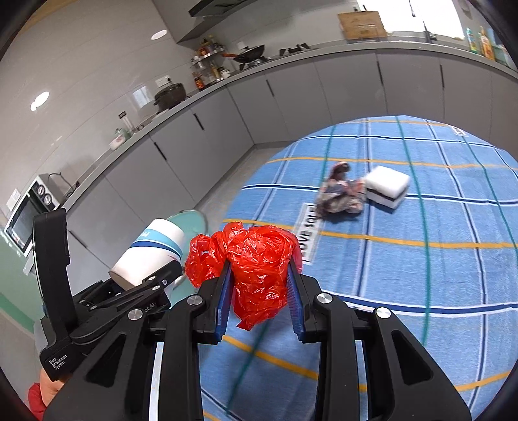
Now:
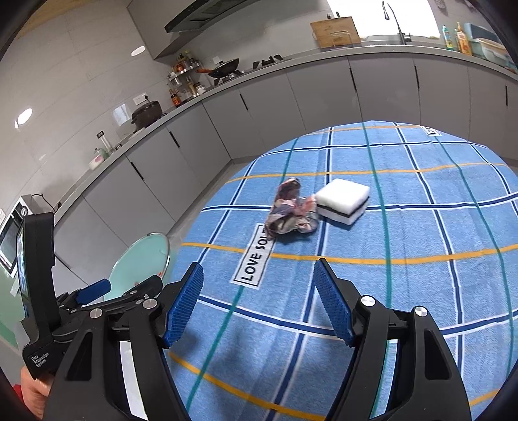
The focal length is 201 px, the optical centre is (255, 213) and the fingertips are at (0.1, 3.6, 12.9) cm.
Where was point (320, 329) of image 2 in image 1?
[373, 303]
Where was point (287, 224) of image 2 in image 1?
[341, 203]
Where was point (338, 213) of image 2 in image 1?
[384, 197]
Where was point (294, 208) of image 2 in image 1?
[348, 188]
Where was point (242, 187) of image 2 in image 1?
[284, 168]
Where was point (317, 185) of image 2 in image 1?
[359, 170]
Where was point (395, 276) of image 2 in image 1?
[433, 257]
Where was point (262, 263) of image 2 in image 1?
[313, 240]
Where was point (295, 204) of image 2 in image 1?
[348, 185]
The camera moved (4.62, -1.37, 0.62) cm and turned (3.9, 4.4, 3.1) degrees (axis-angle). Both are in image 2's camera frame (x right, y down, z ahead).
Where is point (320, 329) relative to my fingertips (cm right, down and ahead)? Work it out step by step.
In image 1: (373, 303)
Lens distortion: too large to triangulate
Depth by eye ≈ 15.2 cm
Right of the camera ≈ 5.8 cm
Down from the camera ≈ 10.5 cm
From the fingertips = (right, down, depth) - fingertips = (5.8, 10.5, 15.2) - (0.1, 3.6, 12.9) = (5.7, 6.9, 2.3) cm
Between the fingers? no
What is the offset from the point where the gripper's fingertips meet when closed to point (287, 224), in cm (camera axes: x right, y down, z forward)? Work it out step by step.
In image 1: (341, 203)
Lens distortion: too large to triangulate
Depth by eye ≈ 22.2 cm
Right of the camera = (x - centre x) · depth / focal length = (287 - 255) · 22.2 / 201 = 3.5 cm
Down from the camera = (y - centre y) · depth / focal length = (224 - 213) · 22.2 / 201 = 1.2 cm
From the fingertips = (right, down, depth) - fingertips = (3.5, 1.2, 22.2) - (0.1, 3.6, 12.9) = (3.4, -2.4, 9.3) cm
Between the fingers? no
